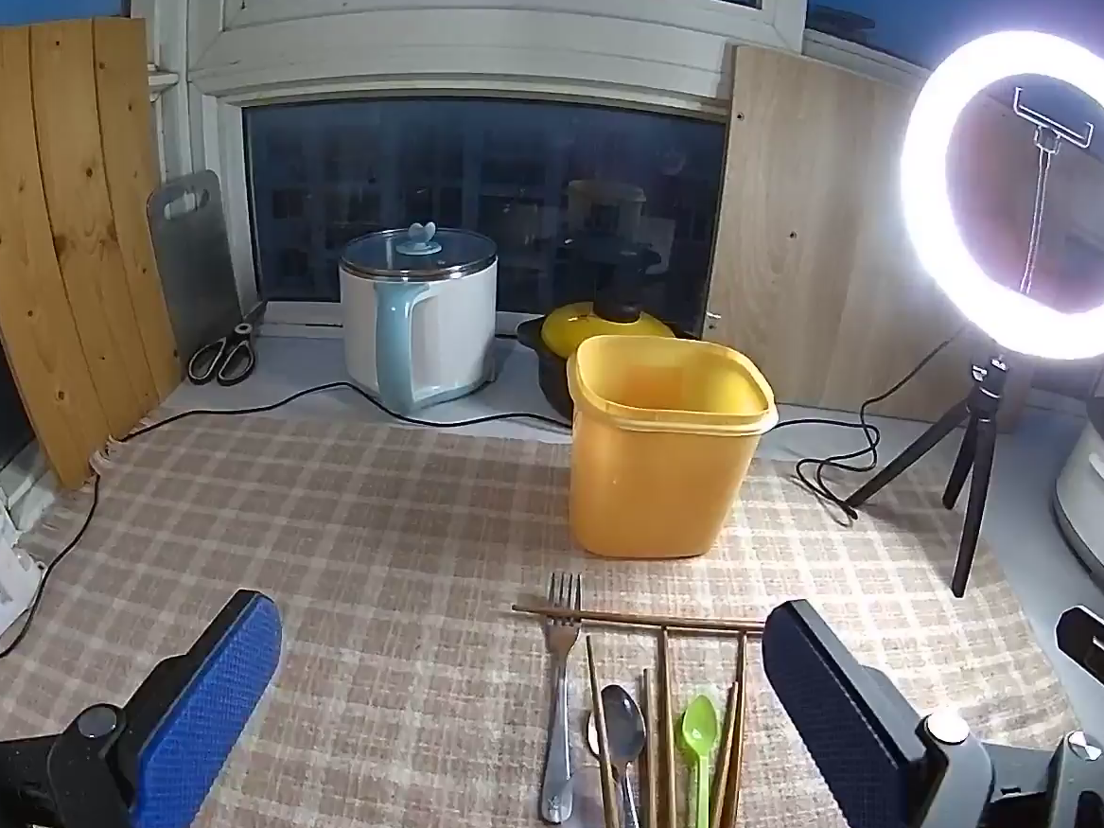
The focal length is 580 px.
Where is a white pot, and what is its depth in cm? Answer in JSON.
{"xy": [418, 320], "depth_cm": 55.7}
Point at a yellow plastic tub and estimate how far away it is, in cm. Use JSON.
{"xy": [659, 448], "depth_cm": 36.8}
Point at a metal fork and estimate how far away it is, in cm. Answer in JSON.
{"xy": [562, 689], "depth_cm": 36.8}
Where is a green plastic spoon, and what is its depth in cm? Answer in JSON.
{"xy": [697, 812], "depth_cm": 28.7}
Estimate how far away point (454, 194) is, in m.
0.70
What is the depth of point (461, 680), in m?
0.37
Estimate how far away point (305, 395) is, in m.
0.64
